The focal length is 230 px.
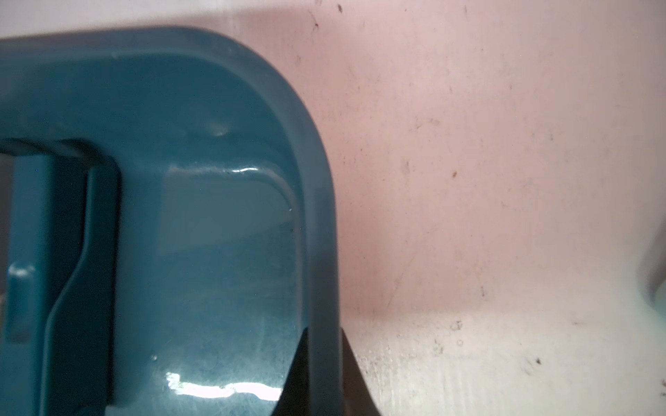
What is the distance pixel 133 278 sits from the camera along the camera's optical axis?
5.27 inches

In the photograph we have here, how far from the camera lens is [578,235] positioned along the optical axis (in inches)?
4.58

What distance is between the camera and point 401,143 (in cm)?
12.7

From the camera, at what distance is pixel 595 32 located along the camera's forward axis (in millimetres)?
120

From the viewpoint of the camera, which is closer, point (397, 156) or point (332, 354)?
point (332, 354)

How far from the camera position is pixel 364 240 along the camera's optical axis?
0.418 feet

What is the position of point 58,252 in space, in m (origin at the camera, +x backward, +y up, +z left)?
(-0.112, -0.020, 0.127)

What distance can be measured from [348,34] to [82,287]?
7.49 inches

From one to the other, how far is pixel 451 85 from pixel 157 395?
22.9 cm

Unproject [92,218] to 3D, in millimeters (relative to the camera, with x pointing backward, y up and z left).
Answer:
(-123, -5, 122)

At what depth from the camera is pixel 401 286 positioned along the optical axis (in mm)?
124

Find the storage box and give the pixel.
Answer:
[317,202]

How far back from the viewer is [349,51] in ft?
0.434

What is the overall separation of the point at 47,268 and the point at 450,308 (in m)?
0.197

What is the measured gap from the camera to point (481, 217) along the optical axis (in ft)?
0.398

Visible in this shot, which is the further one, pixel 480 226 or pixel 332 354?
pixel 480 226

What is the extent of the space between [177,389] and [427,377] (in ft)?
0.454
